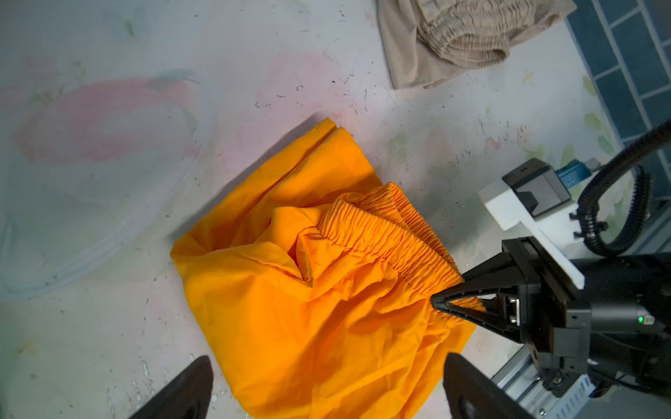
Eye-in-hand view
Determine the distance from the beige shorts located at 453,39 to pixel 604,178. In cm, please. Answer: Around 23.1 centimetres.
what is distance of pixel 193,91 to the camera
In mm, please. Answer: I'd say 263 millimetres.
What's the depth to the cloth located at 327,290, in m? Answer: Its depth is about 0.249 metres.
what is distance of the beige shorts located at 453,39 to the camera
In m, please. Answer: 0.299 metres or so.
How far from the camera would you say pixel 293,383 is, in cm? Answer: Estimated at 23.3 centimetres.
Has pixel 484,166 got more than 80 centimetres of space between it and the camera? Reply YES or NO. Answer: NO
